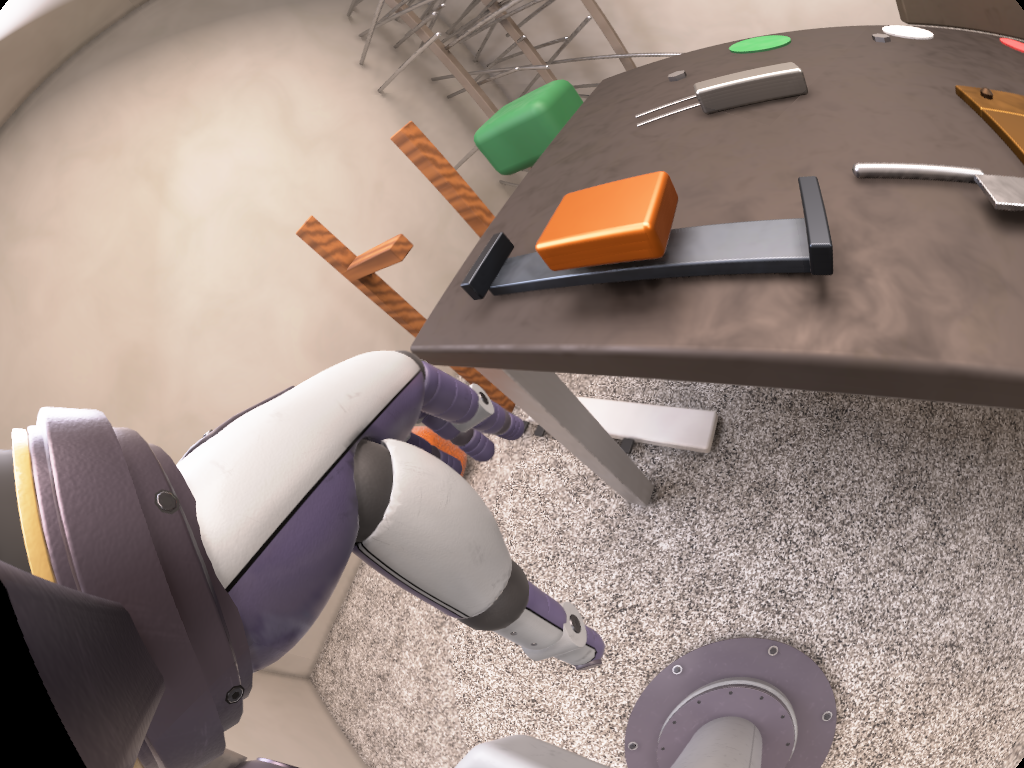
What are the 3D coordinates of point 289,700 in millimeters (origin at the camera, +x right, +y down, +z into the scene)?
(-1036, 1474, 1126)

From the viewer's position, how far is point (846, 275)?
22.2 cm

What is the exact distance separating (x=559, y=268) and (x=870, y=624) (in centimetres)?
107.4

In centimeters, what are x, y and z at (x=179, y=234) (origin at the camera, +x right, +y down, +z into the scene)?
(-127.2, -57.2, 98.9)

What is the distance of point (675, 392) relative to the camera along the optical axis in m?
1.217

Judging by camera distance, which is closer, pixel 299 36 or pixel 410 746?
pixel 410 746

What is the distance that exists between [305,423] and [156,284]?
160.6cm

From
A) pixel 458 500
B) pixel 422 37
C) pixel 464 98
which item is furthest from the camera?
pixel 464 98

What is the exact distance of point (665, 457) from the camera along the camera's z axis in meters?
1.116

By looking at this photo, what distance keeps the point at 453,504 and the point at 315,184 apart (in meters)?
1.794

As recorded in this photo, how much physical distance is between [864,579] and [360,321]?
2027 mm

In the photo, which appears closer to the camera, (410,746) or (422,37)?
(410,746)

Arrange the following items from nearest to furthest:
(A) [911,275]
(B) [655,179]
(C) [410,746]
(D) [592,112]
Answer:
(A) [911,275] → (B) [655,179] → (D) [592,112] → (C) [410,746]

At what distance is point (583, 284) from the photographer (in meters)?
0.412

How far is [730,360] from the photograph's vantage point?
26.8cm

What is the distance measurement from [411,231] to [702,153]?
63.07 inches

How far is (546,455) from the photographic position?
140.1cm

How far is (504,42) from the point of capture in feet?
5.648

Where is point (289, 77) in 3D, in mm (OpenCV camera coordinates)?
(-1032, -1422, 1151)

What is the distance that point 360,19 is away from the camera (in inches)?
51.04

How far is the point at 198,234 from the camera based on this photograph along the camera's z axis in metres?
1.048

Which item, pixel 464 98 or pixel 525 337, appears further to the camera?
pixel 464 98

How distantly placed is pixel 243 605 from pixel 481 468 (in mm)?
1553
